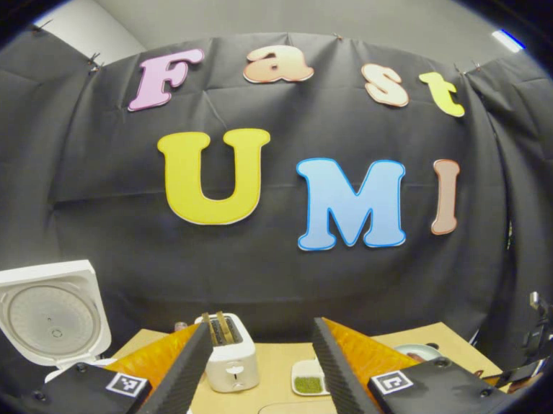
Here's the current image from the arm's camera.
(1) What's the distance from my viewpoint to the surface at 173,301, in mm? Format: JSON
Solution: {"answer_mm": 666}
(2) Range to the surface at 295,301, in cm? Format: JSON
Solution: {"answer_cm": 69.4}
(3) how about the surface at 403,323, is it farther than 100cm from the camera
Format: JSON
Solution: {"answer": false}
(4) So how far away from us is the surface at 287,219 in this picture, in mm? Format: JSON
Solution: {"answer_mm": 697}
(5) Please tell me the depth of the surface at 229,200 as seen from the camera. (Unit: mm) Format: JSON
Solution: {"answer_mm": 681}
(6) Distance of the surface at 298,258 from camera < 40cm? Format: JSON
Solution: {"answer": false}
